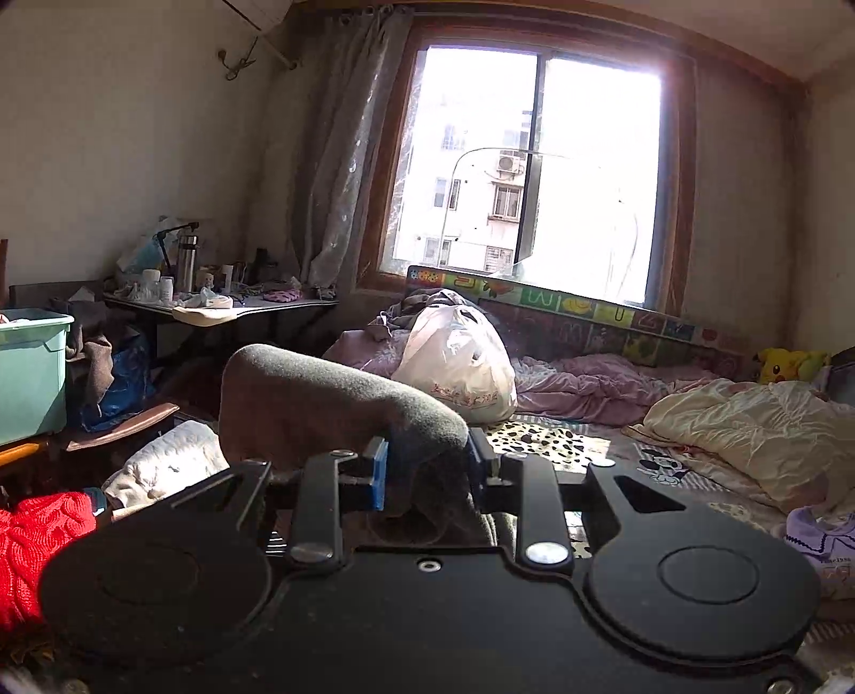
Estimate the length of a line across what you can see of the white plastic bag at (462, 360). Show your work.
Actual size ≈ 38.0 cm
Endpoints: (411, 331), (515, 390)
Apparent size = √((515 − 411)² + (390 − 331)²) = 120 px
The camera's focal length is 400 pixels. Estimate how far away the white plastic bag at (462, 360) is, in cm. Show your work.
Distance = focal length × actual size / apparent size = 400 × 38.0 / 120 = 126.7 cm
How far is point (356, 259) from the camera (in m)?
1.843
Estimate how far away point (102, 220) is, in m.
1.066
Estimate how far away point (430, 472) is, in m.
0.129
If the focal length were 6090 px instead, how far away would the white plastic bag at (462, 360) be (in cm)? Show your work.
Distance = focal length × actual size / apparent size = 6090 × 38.0 / 120 = 1928.5 cm
